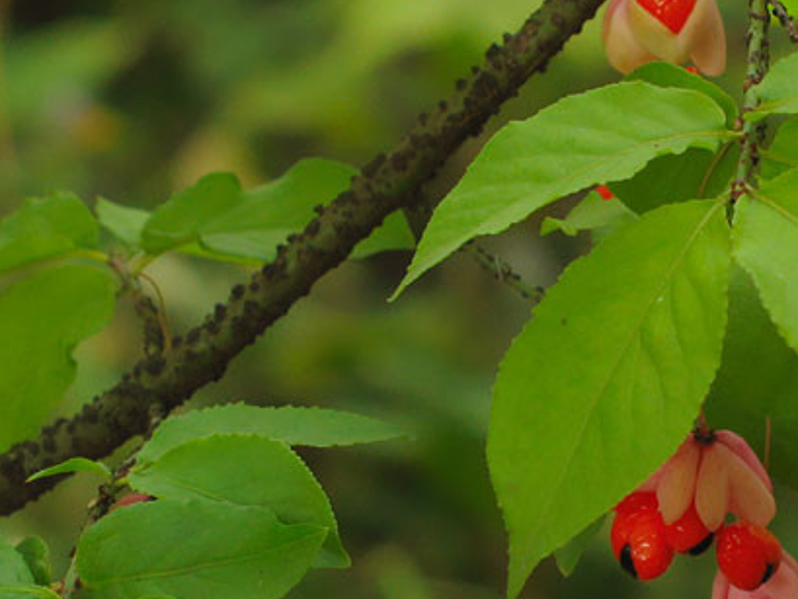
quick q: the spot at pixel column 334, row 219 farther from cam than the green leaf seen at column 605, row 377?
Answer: Yes.
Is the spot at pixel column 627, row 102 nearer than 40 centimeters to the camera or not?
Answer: Yes.
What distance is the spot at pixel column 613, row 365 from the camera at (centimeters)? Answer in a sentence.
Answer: The distance from the camera to the spot at pixel column 613, row 365 is 20.1 centimeters.
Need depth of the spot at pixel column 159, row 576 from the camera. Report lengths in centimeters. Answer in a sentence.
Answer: The z-distance from the camera to the spot at pixel column 159, row 576 is 21.4 centimeters.
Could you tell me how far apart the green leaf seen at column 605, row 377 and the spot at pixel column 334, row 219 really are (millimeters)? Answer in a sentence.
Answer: The spot at pixel column 334, row 219 lies at a distance from the green leaf seen at column 605, row 377 of about 53 millimeters.
